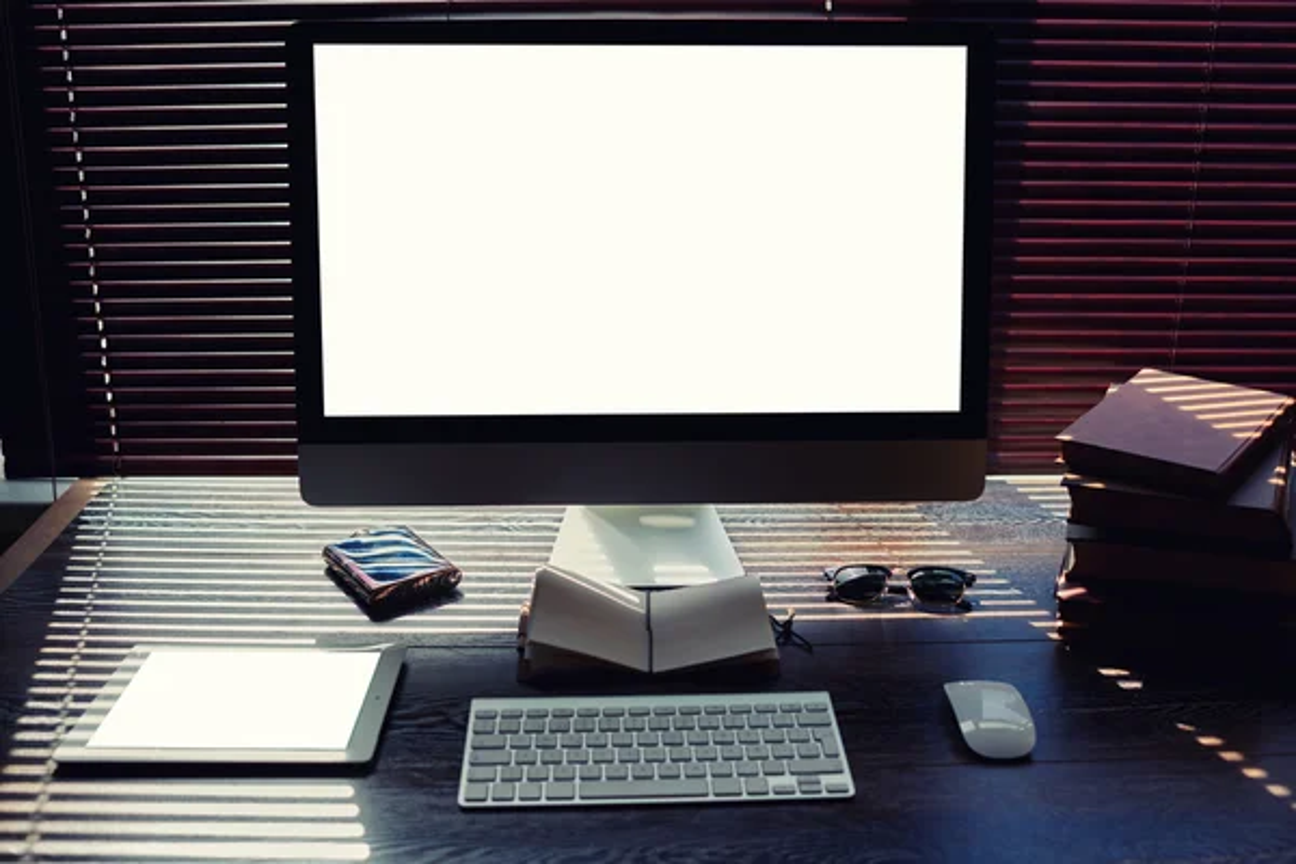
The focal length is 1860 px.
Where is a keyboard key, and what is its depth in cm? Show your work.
Location: (642, 789)
Endpoints: (579, 791), (709, 789)
Size in pixels = √((709 - 579)² + (791 - 789)²) = 130 px
True size ≈ 9.5 cm
Distance from the camera = focal length × true size / size in pixels = 1860 × 9.5 / 130 = 135.9 cm
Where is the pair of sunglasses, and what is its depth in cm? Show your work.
Location: (919, 584)
Endpoints: (824, 577), (975, 584)
Size in pixels = √((975 - 824)² + (584 - 577)²) = 151 px
True size ≈ 13.7 cm
Distance from the camera = focal length × true size / size in pixels = 1860 × 13.7 / 151 = 168.8 cm
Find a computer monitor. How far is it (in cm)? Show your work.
Location: (638, 266)
Endpoints: (294, 260), (988, 266)
Size in pixels = √((988 - 294)² + (266 - 260)²) = 694 px
True size ≈ 59.0 cm
Distance from the camera = focal length × true size / size in pixels = 1860 × 59.0 / 694 = 158.1 cm
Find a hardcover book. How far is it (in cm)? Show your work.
Location: (1178, 433)
Endpoints: (1061, 441), (1290, 422)
Size in pixels = √((1290 - 1061)² + (441 - 422)²) = 230 px
True size ≈ 20.0 cm
Distance from the camera = focal length × true size / size in pixels = 1860 × 20.0 / 230 = 161.7 cm
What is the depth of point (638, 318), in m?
1.592
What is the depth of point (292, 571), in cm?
174.2
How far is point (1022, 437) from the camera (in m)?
2.185
